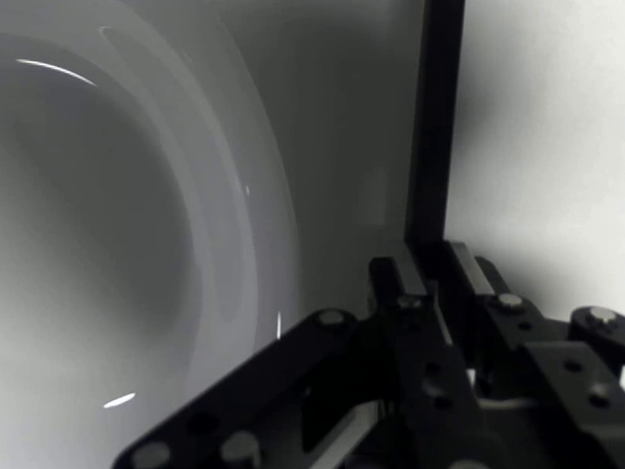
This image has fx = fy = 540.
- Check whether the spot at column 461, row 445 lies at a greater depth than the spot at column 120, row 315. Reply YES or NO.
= NO
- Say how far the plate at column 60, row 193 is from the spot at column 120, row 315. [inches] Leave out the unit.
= 2.0
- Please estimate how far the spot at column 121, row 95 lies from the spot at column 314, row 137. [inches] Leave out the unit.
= 2.7
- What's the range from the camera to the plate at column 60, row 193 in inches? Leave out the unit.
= 7.8
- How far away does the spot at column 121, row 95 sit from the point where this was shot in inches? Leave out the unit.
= 7.3
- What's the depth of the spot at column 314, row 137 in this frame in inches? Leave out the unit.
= 7.1
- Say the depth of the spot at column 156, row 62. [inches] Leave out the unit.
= 7.1
